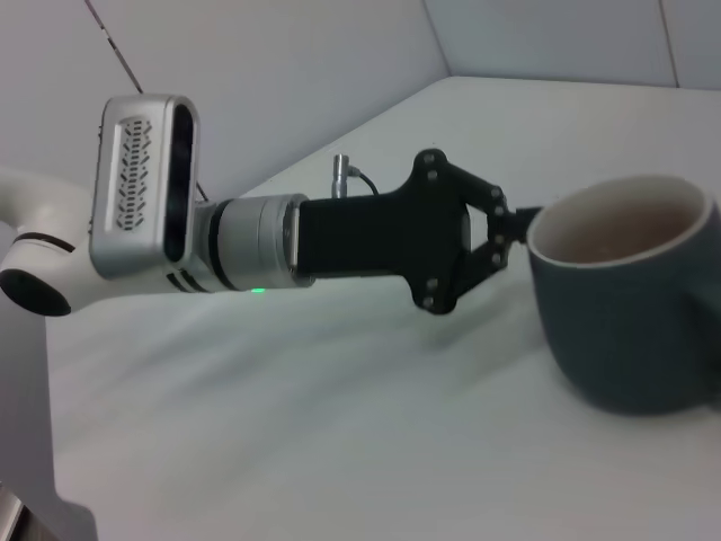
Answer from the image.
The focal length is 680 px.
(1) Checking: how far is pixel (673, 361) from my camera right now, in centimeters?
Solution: Somewhere near 30.0 centimeters.
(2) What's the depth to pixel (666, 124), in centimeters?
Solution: I'd estimate 56.3 centimeters.
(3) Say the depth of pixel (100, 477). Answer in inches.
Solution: Depth: 18.3 inches.
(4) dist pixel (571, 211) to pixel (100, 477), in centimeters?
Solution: Estimated: 35.1 centimeters.
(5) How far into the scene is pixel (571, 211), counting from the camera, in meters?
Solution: I'd say 0.337 meters.
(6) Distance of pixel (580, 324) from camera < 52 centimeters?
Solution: yep
